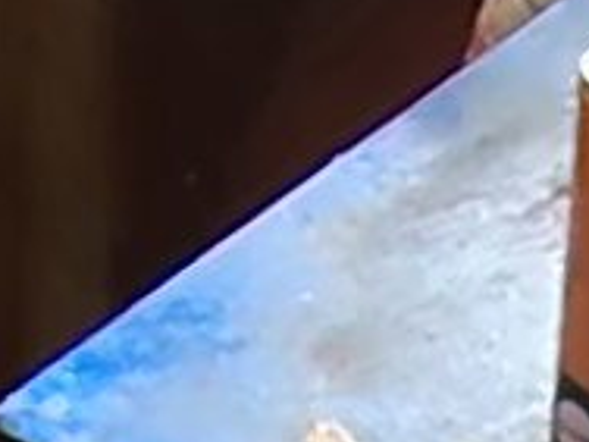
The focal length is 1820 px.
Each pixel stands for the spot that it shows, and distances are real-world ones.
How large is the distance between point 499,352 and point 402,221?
0.349ft

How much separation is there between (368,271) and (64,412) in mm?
157

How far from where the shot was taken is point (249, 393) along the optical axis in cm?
69.8

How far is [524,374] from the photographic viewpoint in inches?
28.40

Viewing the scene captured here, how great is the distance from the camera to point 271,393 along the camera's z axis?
698 mm

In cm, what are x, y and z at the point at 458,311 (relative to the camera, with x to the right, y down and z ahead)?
(6.8, 3.8, 75.4)

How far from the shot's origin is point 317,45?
158.4cm

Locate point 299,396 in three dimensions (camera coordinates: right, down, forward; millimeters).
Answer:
(2, 68, 698)

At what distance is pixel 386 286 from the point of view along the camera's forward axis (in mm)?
770

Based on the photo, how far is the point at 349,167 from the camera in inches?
33.89

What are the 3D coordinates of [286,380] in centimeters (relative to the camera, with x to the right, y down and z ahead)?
(-0.3, 6.2, 70.6)

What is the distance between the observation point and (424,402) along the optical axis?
0.701 m

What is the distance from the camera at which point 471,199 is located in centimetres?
84.0

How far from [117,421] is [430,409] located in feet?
0.396

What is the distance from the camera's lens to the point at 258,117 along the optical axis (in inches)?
61.82
